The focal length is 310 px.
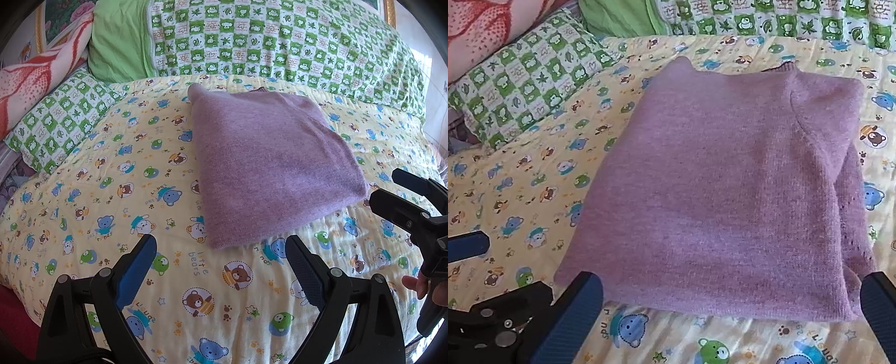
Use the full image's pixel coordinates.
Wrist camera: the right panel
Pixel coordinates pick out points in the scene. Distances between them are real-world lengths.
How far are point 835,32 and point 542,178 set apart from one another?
0.441 meters

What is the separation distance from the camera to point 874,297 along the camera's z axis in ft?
0.269

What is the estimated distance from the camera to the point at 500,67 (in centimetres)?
48.1

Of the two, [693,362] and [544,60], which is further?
[544,60]

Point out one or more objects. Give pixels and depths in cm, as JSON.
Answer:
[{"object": "sweater", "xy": [728, 195], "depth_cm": 18.5}]

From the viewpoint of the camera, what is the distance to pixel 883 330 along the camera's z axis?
0.073m

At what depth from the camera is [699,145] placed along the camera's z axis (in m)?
0.223

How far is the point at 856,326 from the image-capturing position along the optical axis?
15.2 centimetres

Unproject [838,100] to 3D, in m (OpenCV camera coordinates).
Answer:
(0.131, -0.067, 0.214)

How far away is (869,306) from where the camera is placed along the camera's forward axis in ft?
0.278

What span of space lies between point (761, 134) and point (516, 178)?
0.336 m

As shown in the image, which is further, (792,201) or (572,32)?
(572,32)

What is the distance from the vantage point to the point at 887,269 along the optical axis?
173mm

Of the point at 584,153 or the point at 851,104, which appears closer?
the point at 851,104

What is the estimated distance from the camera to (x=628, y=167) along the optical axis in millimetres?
238

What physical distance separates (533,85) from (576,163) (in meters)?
0.255

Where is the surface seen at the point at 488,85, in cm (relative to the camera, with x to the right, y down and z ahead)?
(-34.4, -17.1, 47.3)

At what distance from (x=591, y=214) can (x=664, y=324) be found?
0.326 feet
